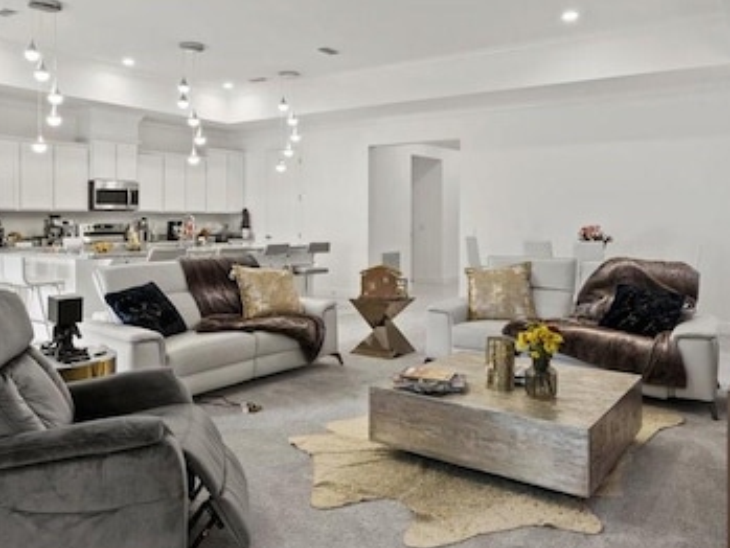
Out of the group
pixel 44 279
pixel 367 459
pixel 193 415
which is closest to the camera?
pixel 193 415

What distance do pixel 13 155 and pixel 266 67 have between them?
10.3 feet

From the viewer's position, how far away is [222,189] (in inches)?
400

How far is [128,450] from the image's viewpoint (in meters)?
2.12

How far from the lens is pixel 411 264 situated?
37.1ft

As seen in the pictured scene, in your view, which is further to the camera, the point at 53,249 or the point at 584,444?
the point at 53,249

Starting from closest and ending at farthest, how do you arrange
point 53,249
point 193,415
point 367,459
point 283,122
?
point 193,415, point 367,459, point 53,249, point 283,122

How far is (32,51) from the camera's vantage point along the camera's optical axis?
4753 mm

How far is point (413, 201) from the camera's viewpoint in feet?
37.8

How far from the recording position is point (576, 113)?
778 cm

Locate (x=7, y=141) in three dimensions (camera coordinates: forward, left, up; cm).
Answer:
(740, 416, 155)

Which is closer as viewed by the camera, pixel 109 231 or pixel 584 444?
pixel 584 444

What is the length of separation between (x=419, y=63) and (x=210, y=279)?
3976 mm

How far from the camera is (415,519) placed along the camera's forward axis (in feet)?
9.06

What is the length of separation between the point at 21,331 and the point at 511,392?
2236 mm

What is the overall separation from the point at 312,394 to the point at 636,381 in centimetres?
200

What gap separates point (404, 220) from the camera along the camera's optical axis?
36.4 feet

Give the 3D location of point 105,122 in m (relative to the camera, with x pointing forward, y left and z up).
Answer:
(8.24, 3.34, 1.95)

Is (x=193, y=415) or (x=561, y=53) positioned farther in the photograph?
(x=561, y=53)

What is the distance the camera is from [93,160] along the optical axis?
819 centimetres

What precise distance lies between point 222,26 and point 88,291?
2766mm

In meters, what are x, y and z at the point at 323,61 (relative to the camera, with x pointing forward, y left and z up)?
(7.42, 0.49, 2.44)

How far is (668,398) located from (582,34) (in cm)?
364
